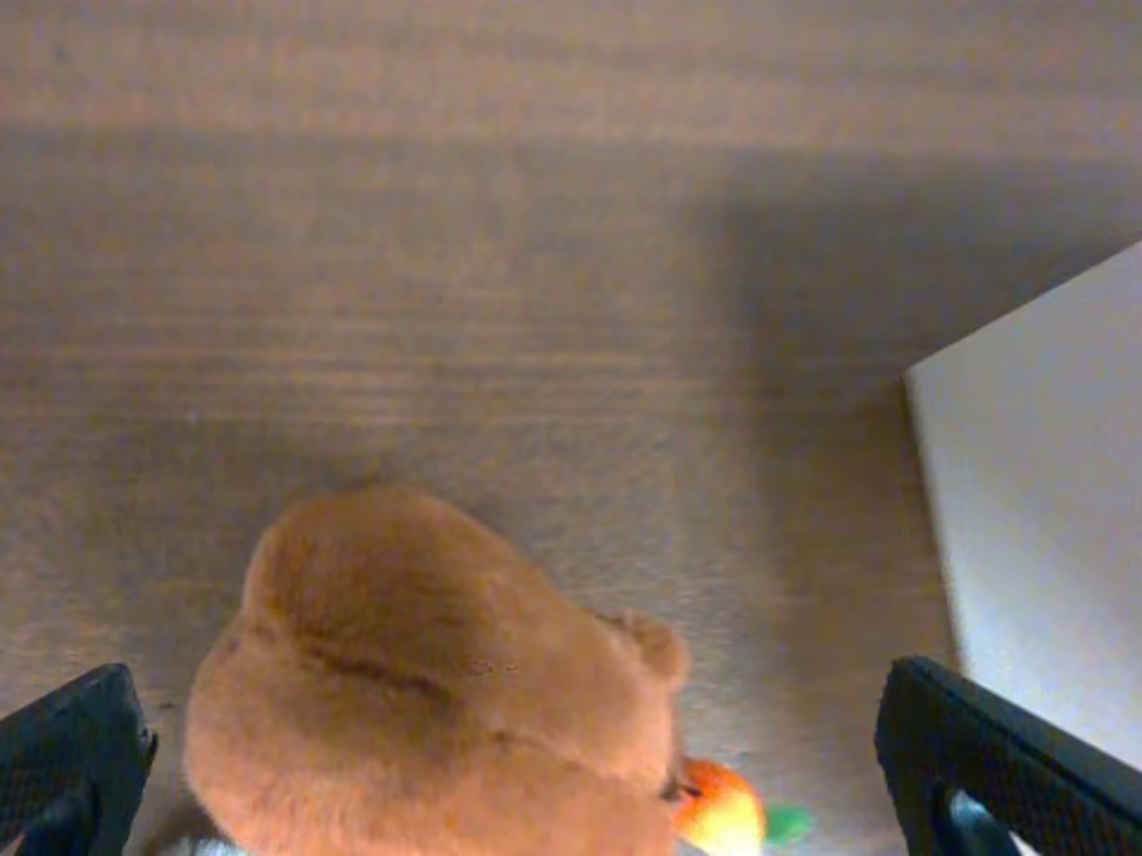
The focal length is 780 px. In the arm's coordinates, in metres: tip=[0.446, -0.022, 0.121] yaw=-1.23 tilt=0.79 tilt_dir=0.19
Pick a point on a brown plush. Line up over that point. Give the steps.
Brown plush: at (431, 712)
Spot straight below the gripper: (481, 699)
Offset right in the image ≈ -0.008 m
Offset up in the image ≈ -0.002 m
Image right, in the arm's axes = (cos(yaw), sin(yaw)) = (cos(-1.23), sin(-1.23)) = (0.334, -0.942)
Image up, in the arm's axes = (-sin(yaw), cos(yaw)) = (0.942, 0.334)
Move = offset right × image right + offset up × image up = -0.008 × (0.334, -0.942) + (-0.002) × (0.942, 0.334) = (-0.005, 0.007) m
Target = tip + move = (0.446, -0.022) + (-0.005, 0.007) = (0.441, -0.015) m
Length of the move = √((-0.005)² + 0.007²) = 0.009 m
Lined up already (within 0.02 m)? 0.009 < 0.02, so yes
